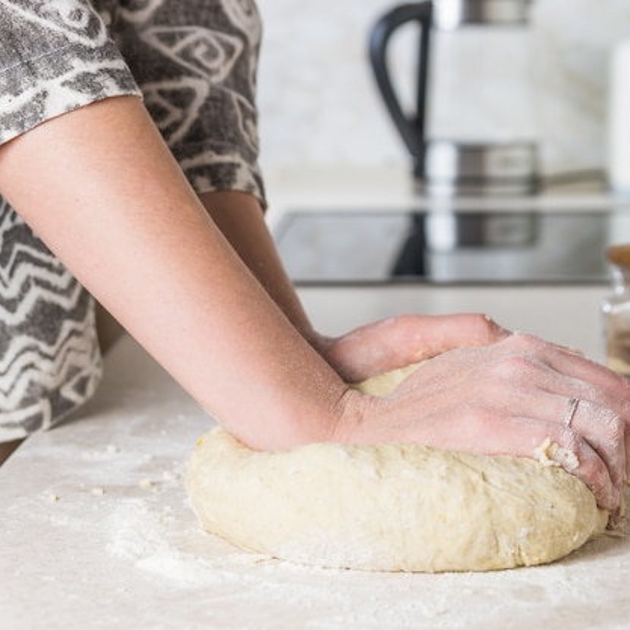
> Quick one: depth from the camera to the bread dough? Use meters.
1.35 metres
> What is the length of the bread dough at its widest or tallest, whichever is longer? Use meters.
0.26 metres
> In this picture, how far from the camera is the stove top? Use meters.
2.36 metres
